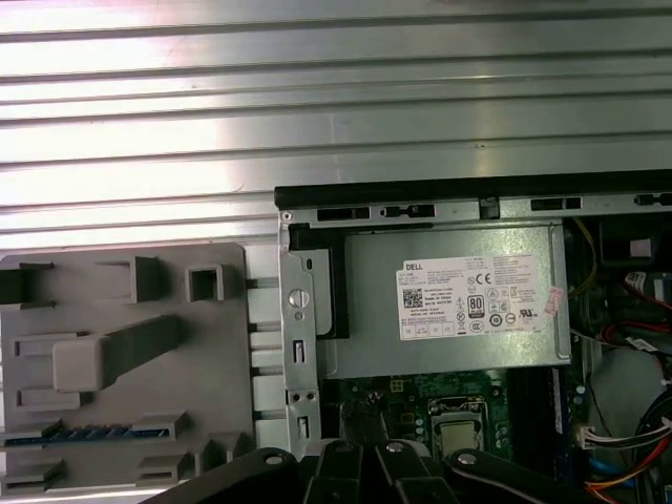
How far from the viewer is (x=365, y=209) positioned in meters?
0.21

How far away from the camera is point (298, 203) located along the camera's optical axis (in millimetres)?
210

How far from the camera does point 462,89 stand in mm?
389

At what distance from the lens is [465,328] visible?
22.3 centimetres

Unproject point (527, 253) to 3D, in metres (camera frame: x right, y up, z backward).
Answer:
(0.105, 0.002, -0.224)

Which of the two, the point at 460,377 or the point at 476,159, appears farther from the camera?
the point at 476,159

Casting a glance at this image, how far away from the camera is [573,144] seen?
38.9cm

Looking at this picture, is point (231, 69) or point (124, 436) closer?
point (124, 436)

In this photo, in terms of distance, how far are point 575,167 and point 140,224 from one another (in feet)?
1.34

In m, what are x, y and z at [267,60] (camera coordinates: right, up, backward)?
(-0.063, 0.184, -0.385)

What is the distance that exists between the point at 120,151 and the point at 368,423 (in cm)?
35.1

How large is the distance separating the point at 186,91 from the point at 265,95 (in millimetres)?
73

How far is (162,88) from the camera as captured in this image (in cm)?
38.3

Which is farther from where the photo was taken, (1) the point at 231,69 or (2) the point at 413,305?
(1) the point at 231,69

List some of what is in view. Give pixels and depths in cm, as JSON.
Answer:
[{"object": "grey plastic fixture", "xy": [116, 275], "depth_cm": 36.9}]

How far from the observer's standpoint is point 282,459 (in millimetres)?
104

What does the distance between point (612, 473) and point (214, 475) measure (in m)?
0.37

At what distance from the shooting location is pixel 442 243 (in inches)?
8.80
